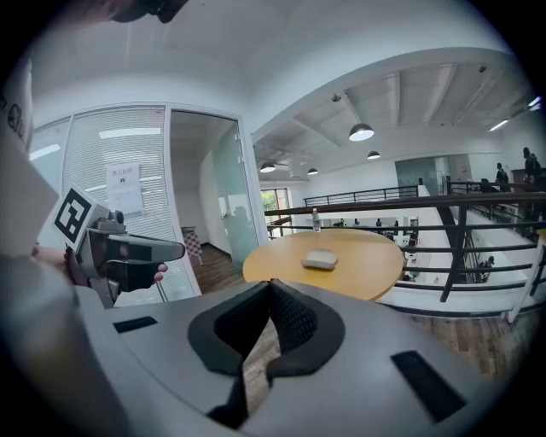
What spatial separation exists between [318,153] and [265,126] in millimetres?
5260

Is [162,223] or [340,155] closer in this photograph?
[162,223]

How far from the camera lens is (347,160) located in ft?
16.770

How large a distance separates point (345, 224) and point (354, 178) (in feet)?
7.031

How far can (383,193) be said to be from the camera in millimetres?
4366

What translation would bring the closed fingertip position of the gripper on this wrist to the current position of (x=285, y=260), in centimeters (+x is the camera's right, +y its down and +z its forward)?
(8.2, 21.5, 64.1)

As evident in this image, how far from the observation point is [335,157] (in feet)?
17.927

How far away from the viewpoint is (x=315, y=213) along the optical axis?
1.166 meters

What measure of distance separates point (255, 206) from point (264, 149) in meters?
3.537

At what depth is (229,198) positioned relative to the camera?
79.65 inches

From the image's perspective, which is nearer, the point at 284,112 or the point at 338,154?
the point at 284,112

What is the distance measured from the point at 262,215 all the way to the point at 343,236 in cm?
108.0

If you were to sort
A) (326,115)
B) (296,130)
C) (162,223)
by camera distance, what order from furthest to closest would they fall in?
(296,130) → (326,115) → (162,223)

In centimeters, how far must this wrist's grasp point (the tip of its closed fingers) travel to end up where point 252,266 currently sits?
69.4

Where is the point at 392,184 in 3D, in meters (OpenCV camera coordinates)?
(4.762, -1.251, 4.004)

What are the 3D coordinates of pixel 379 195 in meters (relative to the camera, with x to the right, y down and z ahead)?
(4.477, -0.886, 4.505)

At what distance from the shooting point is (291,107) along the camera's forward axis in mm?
1209

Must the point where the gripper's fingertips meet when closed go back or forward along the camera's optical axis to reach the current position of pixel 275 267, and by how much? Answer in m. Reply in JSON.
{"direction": "forward", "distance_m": 0.582}

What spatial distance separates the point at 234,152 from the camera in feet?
5.543

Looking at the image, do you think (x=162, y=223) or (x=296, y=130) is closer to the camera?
(x=162, y=223)

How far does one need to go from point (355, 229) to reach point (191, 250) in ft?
9.442

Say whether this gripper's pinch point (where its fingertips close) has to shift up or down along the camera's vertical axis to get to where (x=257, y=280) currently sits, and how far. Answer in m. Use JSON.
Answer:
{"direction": "down", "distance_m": 0.259}

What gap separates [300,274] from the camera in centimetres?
57.8

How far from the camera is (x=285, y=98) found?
3.874ft

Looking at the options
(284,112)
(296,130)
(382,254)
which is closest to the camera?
(382,254)

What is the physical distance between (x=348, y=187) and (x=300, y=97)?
5472mm

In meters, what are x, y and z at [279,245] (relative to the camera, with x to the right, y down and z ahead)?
(0.053, 0.236, 1.022)
